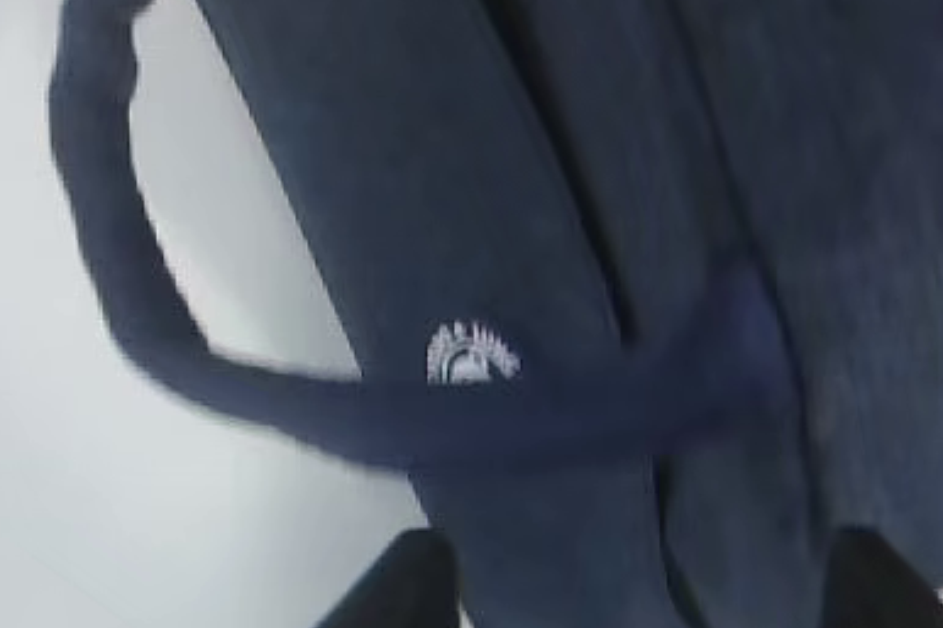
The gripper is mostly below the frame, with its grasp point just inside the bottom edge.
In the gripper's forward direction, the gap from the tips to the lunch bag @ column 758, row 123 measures 7.1 cm.
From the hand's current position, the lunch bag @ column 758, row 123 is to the right.
